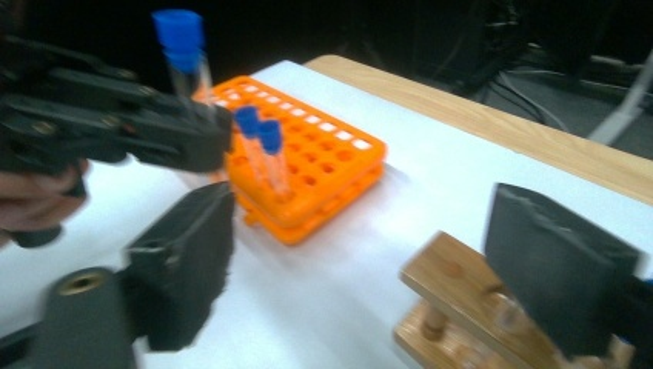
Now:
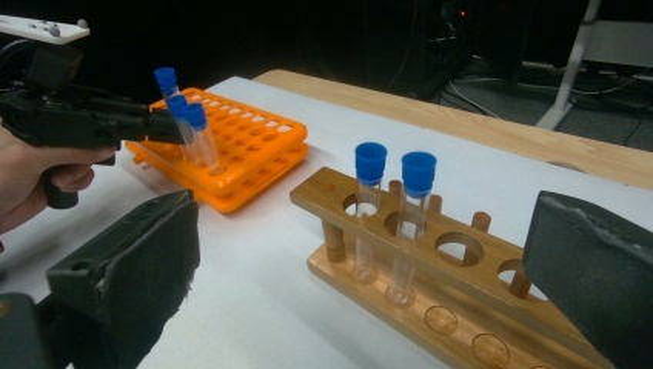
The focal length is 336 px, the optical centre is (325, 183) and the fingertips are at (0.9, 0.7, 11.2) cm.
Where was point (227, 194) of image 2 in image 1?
[295, 225]
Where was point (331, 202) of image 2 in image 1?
[463, 296]
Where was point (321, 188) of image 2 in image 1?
[444, 269]
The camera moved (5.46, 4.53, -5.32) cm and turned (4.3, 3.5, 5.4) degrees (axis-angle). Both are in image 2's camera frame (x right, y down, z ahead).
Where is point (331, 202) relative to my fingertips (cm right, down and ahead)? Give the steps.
In image 1: (463, 296)
Lens distortion: small
Corrected for the turn = (463, 296) rotated by (-4.3, -3.5, -5.4) degrees = (454, 309)
Shift in x = 454 - 331 = 123 px
Pixels from centre = 454 - 325 = 129 px
Depth = (focal length * move right - pixels from centre * move ahead) / shift = (336 * 5.46 - 129 * (-5.32)) / 123 = (1834.56 - (-686.28)) / 123 = 2520.84 / 123 = 20.5 cm
Right of the camera = (x - centre x) * depth / focal length = (331 - 325) * 20.5 / 336 = 0.4 cm
Down from the camera = (y - centre y) * depth / focal length = (202 - 183) * 20.5 / 336 = 1.2 cm
Offset = (right, down, depth) - fingertips = (0.4, 1.2, 20.5) - (0.9, 0.7, 11.2) = (-0.5, 0.5, 9.3) cm
Between the fingers? no
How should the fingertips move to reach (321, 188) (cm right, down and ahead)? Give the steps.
In image 1: (444, 269)
Lens distortion: small
Corrected for the turn = (444, 269) rotated by (-4.3, -3.5, -5.4) degrees = (432, 284)
Shift in x = 432 - 321 = 111 px
Pixels from centre = 432 - 325 = 107 px
Depth = (focal length * move right - pixels from centre * move ahead) / shift = (336 * 5.46 - 107 * (-5.32)) / 111 = (1834.56 - (-569.24)) / 111 = 2403.8 / 111 = 21.7 cm
Right of the camera = (x - centre x) * depth / focal length = (321 - 325) * 21.7 / 336 = -0.3 cm
Down from the camera = (y - centre y) * depth / focal length = (188 - 183) * 21.7 / 336 = 0.3 cm
Offset = (right, down, depth) - fingertips = (-0.3, 0.3, 21.7) - (0.9, 0.7, 11.2) = (-1.2, -0.4, 10.5) cm
Between the fingers? no
